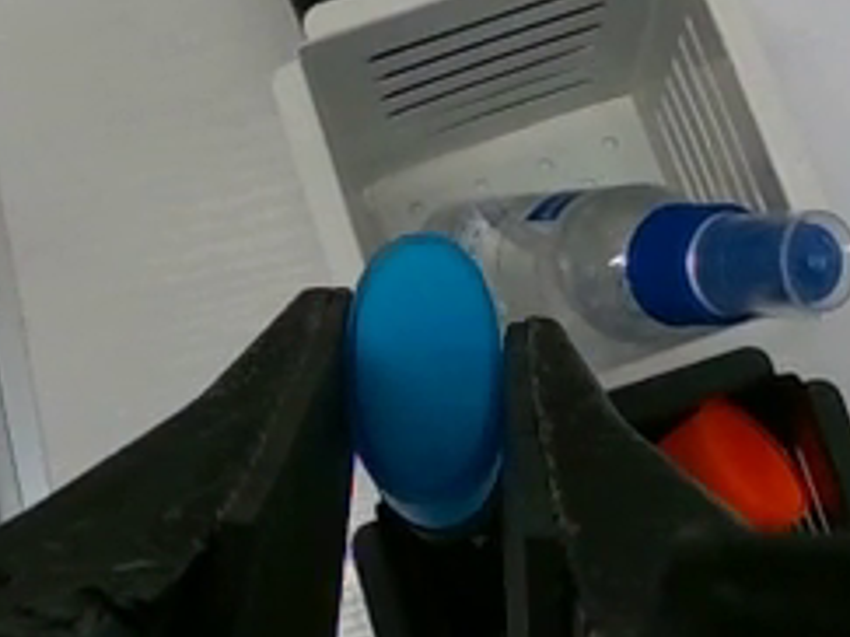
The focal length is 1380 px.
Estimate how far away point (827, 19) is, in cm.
36.0
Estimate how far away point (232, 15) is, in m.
0.366
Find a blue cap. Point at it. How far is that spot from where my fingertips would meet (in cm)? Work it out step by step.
Where the fingertips would meet: pixel (426, 341), depth ~ 14.9 cm
Blue cap: pixel (425, 351), depth ~ 13.7 cm
Ahead = object depth - fingertip depth = 13.7 - 14.9 = -1.2 cm
Right of the fingertips ~ 0.0 cm
Down from the fingertips ~ 0.0 cm
Straight-line distance = sqrt(ahead**2 + right**2 + down**2) = sqrt((-1.2)**2 + 0.0**2 + 0.0**2) = 1.2 cm
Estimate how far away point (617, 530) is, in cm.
8.5
